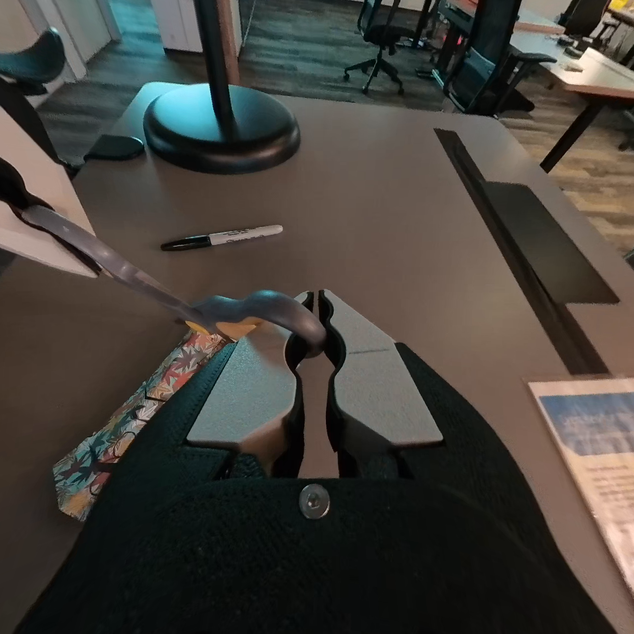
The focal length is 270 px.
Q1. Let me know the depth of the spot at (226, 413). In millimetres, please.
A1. 71 mm, roughly.

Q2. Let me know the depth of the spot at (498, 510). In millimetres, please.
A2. 52 mm, roughly.

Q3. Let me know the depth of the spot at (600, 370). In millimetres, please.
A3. 275 mm, roughly.

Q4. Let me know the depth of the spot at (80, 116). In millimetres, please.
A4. 2006 mm, roughly.

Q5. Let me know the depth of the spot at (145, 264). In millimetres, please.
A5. 288 mm, roughly.

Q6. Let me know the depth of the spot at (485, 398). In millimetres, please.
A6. 247 mm, roughly.

